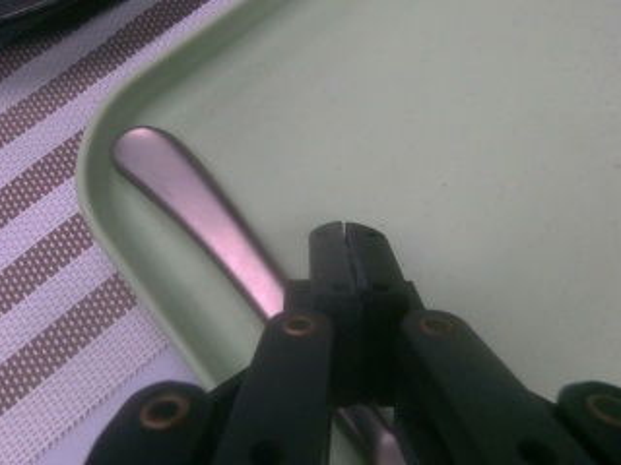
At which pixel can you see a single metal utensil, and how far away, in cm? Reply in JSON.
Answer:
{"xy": [185, 200], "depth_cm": 11.8}

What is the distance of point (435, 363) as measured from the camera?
0.199ft

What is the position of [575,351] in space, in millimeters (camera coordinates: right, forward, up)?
(69, 110, -31)

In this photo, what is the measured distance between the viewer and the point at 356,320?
0.245ft

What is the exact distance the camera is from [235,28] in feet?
0.424

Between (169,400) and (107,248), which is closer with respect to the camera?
(169,400)

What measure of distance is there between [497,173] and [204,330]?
0.304 feet

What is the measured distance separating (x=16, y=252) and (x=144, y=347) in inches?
1.91

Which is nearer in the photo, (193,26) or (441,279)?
(441,279)

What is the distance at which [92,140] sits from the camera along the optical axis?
115 millimetres

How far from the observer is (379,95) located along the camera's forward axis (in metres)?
0.128

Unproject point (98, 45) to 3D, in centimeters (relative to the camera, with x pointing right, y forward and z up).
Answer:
(-7.1, 13.8, 6.3)

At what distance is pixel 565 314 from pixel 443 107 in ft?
0.220

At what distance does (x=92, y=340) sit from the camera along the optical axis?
0.375 ft

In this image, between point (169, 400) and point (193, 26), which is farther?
point (193, 26)

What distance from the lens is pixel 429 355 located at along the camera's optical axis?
6.3 centimetres

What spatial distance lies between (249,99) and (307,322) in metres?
0.083

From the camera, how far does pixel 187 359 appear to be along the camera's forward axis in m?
0.100
